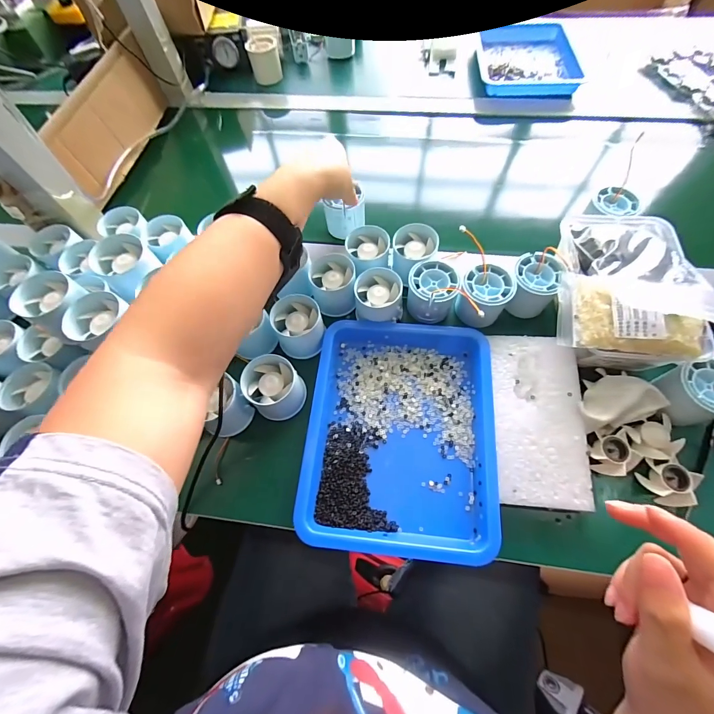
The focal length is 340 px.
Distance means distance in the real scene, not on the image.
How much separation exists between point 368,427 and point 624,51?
2.789 feet

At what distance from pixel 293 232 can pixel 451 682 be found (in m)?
0.372

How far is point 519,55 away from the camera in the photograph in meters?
0.629

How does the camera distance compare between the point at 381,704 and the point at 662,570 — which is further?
the point at 381,704

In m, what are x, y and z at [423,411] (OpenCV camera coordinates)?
(0.069, 0.057, 0.349)

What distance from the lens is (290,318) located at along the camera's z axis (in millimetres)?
363

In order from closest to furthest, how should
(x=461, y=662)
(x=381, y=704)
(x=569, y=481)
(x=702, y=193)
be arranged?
(x=381, y=704)
(x=569, y=481)
(x=461, y=662)
(x=702, y=193)

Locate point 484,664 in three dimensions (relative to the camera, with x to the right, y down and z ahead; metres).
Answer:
(0.156, 0.374, 0.411)

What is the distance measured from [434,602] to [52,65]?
4.147 feet

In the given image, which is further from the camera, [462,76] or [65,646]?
[462,76]

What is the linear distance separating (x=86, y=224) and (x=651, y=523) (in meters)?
0.618

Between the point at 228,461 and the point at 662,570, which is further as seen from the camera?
the point at 228,461

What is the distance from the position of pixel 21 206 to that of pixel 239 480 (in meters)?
0.415

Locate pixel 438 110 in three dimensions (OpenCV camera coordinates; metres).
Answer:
(0.153, -0.458, 0.626)

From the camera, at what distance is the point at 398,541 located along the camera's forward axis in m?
0.299

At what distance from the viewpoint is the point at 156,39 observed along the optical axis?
0.545 metres

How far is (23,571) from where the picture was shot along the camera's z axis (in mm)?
125

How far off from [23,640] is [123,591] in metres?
0.032

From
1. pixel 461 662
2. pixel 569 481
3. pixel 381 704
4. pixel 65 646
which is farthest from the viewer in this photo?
pixel 461 662

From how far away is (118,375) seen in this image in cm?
19.0

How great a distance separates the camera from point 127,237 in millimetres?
343

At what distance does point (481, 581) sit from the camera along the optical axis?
45.7 cm

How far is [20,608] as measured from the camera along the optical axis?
121 millimetres
